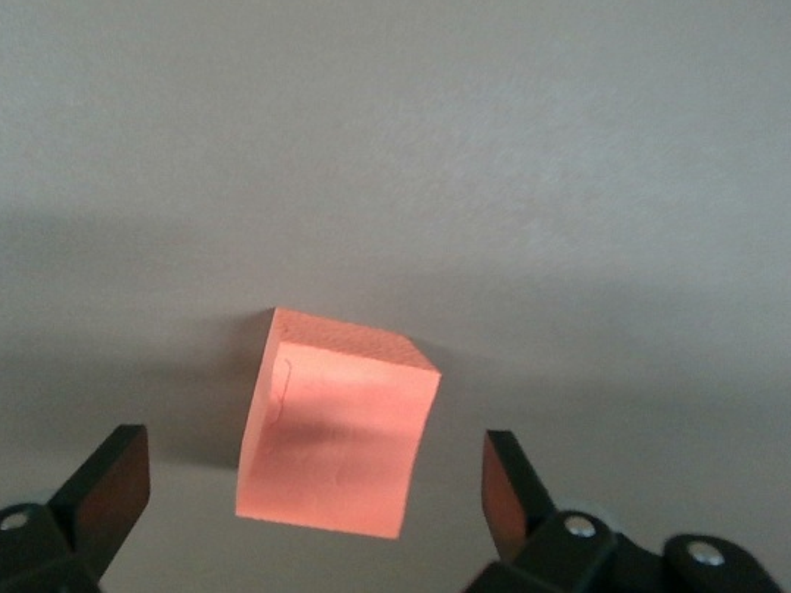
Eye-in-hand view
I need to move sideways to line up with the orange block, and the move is 0.8 cm to the right.
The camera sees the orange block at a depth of 19.1 cm.
